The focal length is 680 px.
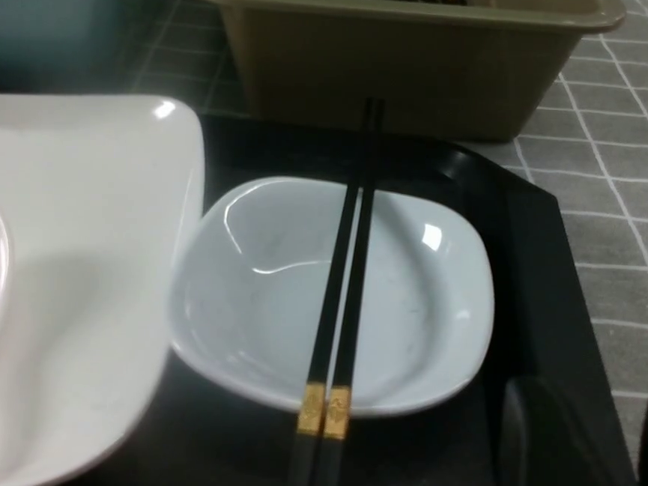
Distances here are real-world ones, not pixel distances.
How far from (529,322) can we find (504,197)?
82 millimetres

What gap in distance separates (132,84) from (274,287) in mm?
213

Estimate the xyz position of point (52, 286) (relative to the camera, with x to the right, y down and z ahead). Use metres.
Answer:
(-0.116, 0.019, 0.296)

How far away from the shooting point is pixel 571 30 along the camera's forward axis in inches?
13.36

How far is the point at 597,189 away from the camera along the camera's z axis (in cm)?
38.9

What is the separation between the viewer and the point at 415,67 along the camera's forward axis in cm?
37.0

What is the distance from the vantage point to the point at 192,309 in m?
0.267

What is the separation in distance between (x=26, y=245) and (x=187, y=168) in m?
0.081

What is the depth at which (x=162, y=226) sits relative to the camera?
1.039 feet

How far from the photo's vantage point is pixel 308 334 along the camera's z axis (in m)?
0.286

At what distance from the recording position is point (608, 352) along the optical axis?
29.7cm

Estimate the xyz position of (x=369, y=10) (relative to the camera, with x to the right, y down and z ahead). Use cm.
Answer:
(2.3, -11.4, 33.5)

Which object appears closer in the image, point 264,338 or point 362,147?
point 264,338

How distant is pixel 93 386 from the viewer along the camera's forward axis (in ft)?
0.825

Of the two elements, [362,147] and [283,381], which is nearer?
[283,381]

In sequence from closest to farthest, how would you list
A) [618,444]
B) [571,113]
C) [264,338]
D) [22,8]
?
1. [618,444]
2. [264,338]
3. [22,8]
4. [571,113]

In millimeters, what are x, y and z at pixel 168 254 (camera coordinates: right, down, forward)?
(-67, 5, 298)

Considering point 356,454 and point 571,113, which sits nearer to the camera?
point 356,454

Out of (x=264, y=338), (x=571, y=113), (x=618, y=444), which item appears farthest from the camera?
(x=571, y=113)

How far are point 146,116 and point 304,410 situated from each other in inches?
8.38

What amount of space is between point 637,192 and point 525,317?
6.63 inches

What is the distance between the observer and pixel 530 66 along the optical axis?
14.43 inches

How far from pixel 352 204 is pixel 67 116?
0.174m
